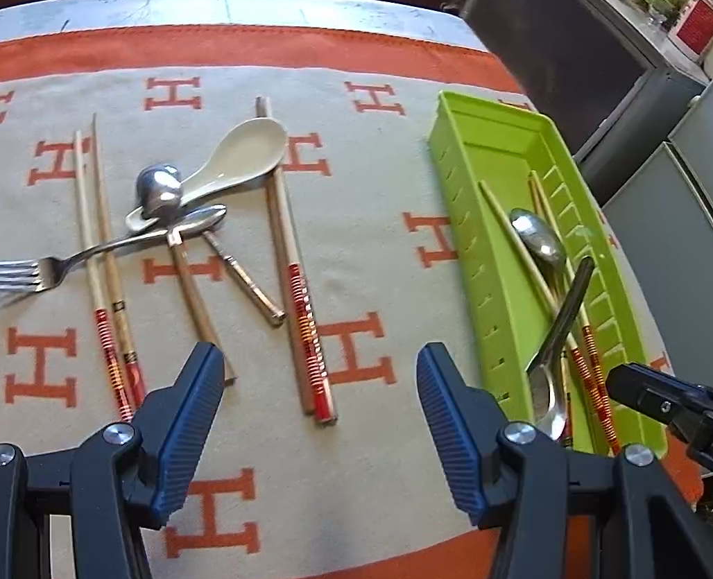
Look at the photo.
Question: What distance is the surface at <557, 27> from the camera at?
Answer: 68.9 centimetres.

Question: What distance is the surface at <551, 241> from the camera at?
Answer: 29.8 centimetres.

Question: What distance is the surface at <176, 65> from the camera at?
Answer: 30.6 centimetres.

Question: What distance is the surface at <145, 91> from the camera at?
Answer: 28.4 centimetres.

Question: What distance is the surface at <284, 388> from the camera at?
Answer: 21.8 centimetres.

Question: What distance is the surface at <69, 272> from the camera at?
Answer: 20.8 centimetres.

